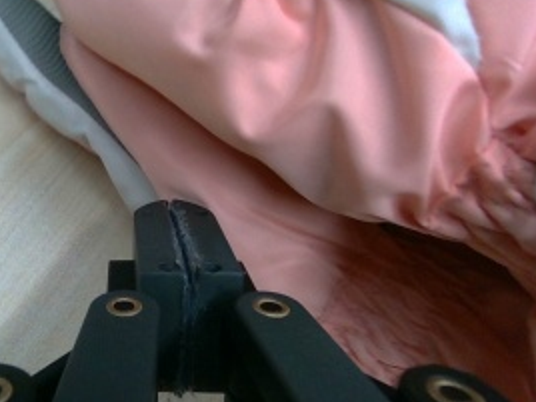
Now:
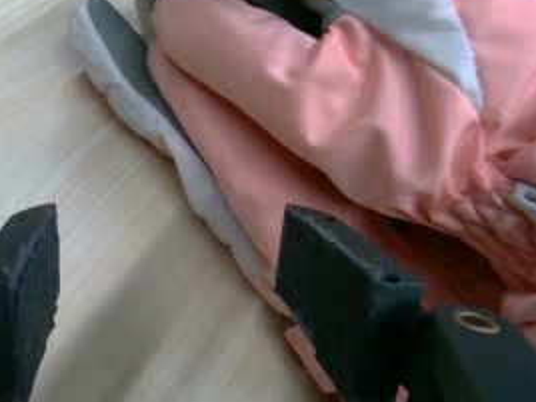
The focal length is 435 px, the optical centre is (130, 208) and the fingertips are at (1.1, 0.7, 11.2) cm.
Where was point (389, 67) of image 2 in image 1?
[340, 15]
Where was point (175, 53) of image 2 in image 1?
[80, 32]
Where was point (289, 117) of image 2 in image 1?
[213, 100]
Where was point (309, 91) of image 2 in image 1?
[232, 62]
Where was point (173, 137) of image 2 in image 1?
[99, 136]
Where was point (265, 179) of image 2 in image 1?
[214, 178]
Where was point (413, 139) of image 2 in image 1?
[383, 116]
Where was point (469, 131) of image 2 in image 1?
[463, 97]
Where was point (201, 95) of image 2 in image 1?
[124, 83]
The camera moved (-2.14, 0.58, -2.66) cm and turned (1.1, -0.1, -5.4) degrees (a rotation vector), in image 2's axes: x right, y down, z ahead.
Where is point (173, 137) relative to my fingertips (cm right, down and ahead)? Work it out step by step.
Same point in image 1: (99, 136)
Lens distortion: small
Without the rotation = (99, 136) rotated by (-1.1, 0.1, 5.4) degrees = (106, 142)
Disparity in x = 106 − 173 = -67 px
Pixels from centre = 106 − 130 = -24 px
Depth = (focal length × move right − pixels from centre × move ahead) / disparity = (435 × (-2.14) − (-24) × (-2.66)) / (-67) = (-930.9 − 63.84) / (-67) = -994.74 / (-67) = 14.8 cm
Right of the camera = (x − centre x) × depth / focal length = (173 − 130) × 14.8 / 435 = 1.5 cm
Down from the camera = (y − centre y) × depth / focal length = (137 − 208) × 14.8 / 435 = -2.4 cm
From the fingertips = (right, down, depth) − fingertips = (1.5, -2.4, 14.8) − (1.1, 0.7, 11.2) = (0.4, -3.1, 3.6) cm
Between the fingers? no
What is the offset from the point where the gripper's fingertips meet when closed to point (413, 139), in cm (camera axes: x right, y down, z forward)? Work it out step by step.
Same point in image 1: (383, 116)
Lens distortion: small, but there's too little parallax to triangulate reliably
Depth by eye ≈ 11.1 cm
Right of the camera = (x − centre x) × depth / focal length = (413 − 130) × 11.1 / 435 = 7.2 cm
Down from the camera = (y − centre y) × depth / focal length = (139 − 208) × 11.1 / 435 = -1.8 cm
From the fingertips = (right, down, depth) − fingertips = (7.2, -1.8, 11.1) − (1.1, 0.7, 11.2) = (6.1, -2.5, -0.1) cm
Between the fingers? no
